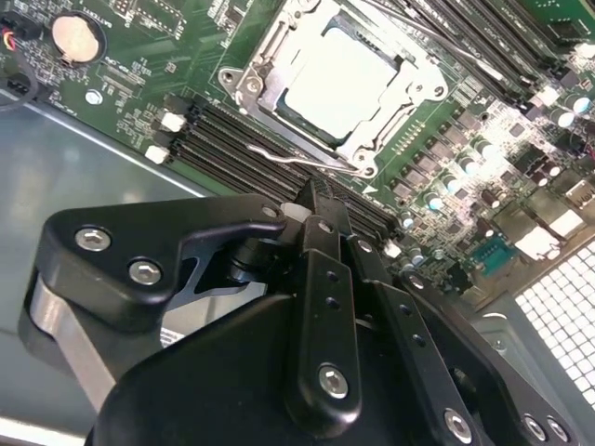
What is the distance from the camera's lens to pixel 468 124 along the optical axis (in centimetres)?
19.6

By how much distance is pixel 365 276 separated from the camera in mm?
106

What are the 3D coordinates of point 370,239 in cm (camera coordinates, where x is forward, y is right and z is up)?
(23.7, 4.8, -1.2)

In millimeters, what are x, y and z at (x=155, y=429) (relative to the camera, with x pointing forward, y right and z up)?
(50, -19, -28)

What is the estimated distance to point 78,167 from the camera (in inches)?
7.57

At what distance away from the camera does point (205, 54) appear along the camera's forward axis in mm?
178

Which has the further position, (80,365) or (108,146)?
(108,146)

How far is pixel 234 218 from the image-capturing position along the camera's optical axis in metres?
0.100

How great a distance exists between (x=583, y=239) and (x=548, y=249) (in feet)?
0.058

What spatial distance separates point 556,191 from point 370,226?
11.1cm

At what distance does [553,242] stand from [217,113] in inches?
8.05

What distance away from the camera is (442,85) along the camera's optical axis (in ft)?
0.618

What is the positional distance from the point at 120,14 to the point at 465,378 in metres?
0.198

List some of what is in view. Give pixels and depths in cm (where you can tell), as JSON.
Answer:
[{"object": "thin wire lever", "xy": [282, 160]}, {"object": "cpu cover", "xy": [266, 64], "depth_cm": 17.6}]

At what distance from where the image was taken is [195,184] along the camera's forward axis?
8.48 inches

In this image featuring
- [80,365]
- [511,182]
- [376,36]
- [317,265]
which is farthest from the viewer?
[511,182]

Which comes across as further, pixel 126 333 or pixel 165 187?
pixel 165 187

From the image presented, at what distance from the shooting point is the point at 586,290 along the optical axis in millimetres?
196
